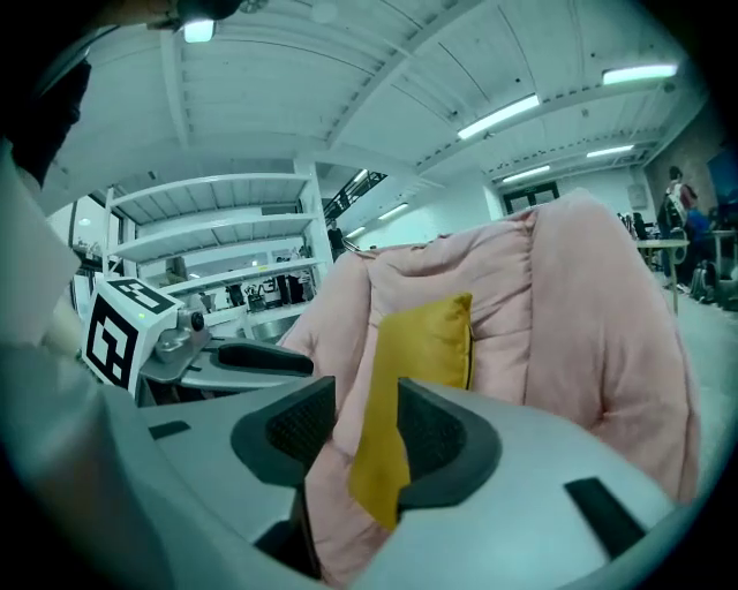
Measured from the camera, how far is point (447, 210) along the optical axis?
4141 millimetres

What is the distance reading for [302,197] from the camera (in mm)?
1884

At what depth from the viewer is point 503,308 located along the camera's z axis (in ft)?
0.789

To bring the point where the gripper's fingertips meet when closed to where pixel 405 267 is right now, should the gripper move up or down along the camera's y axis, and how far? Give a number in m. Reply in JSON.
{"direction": "up", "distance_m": 0.107}

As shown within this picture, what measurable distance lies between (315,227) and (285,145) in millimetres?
1406

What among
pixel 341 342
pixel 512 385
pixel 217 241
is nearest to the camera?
pixel 512 385

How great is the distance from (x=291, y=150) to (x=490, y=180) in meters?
4.805

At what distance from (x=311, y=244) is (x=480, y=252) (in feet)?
6.429

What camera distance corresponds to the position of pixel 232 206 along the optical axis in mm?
1595

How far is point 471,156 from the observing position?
9.563ft

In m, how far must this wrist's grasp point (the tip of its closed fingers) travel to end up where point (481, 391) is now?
0.236

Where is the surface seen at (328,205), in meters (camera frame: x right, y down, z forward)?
(-1.470, -3.191, 5.944)

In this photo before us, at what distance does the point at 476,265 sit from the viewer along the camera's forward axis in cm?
27.3

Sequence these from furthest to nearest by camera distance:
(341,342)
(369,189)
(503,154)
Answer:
(369,189) > (503,154) > (341,342)

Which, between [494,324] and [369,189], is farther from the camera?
[369,189]

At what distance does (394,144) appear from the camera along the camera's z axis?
2514mm

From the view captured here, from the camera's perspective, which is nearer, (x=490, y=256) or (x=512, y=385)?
(x=512, y=385)

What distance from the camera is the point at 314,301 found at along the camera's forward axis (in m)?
0.455

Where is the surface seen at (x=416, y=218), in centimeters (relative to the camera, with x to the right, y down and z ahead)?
(144.3, -222.4, 489.9)

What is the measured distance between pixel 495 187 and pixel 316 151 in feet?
15.710

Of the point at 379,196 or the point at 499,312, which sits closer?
the point at 499,312

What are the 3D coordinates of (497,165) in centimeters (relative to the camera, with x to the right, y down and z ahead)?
(324.2, -320.9, 322.7)

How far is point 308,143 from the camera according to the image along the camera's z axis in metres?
1.995

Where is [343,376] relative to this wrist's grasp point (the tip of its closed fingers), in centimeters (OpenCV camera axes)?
(-5.2, 14.1, 27.6)

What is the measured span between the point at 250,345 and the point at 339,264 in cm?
38.2

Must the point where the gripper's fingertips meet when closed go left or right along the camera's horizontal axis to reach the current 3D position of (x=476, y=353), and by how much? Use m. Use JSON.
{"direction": "right", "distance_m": 0.189}

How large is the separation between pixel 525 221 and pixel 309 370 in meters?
0.412
